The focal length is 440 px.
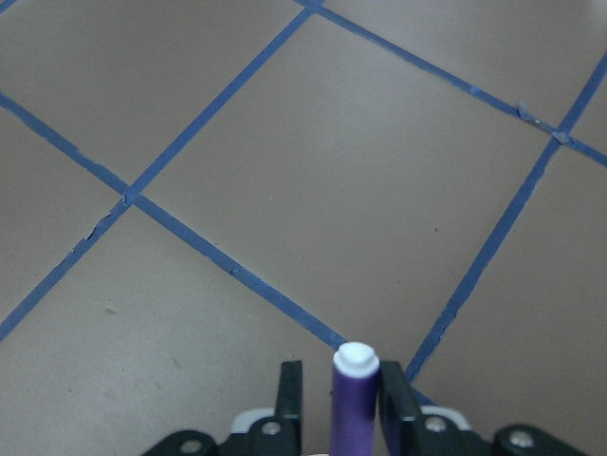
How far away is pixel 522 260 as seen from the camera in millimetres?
317

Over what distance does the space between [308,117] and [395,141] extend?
0.241 ft

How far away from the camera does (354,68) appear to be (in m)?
0.382

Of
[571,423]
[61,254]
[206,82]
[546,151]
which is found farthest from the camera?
[206,82]

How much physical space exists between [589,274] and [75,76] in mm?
441

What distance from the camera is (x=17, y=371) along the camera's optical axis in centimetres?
29.2

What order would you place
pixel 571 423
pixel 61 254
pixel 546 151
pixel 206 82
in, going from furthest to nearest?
pixel 206 82
pixel 546 151
pixel 61 254
pixel 571 423

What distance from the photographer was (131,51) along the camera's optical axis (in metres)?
0.392

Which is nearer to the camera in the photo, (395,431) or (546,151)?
(395,431)

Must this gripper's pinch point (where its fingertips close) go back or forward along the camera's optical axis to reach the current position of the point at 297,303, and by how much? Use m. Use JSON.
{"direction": "forward", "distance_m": 0.147}

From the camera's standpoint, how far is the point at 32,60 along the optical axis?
1.279 ft

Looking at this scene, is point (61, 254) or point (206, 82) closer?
point (61, 254)

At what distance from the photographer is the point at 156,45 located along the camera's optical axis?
0.394 meters

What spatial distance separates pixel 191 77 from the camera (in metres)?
0.381

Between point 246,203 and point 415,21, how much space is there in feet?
0.767

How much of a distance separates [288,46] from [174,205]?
0.178 meters

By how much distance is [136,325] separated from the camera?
0.993ft

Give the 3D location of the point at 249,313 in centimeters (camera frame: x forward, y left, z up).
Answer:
(30.5, 3.9, -5.8)

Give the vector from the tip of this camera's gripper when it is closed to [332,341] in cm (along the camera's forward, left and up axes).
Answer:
(13.7, -0.5, -1.8)

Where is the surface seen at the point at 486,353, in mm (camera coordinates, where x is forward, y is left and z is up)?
(294, -120, -83)

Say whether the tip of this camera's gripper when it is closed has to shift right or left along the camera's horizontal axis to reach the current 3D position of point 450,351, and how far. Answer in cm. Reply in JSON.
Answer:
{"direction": "right", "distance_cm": 8.4}

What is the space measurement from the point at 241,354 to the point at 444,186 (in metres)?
0.195

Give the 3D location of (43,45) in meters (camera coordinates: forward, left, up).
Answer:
(0.396, 0.238, 0.167)

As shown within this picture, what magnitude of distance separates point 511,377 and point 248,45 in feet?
1.110

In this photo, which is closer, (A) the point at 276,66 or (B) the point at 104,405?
(B) the point at 104,405

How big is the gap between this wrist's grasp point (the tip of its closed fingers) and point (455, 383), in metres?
0.159

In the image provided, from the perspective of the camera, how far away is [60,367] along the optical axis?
29.3cm
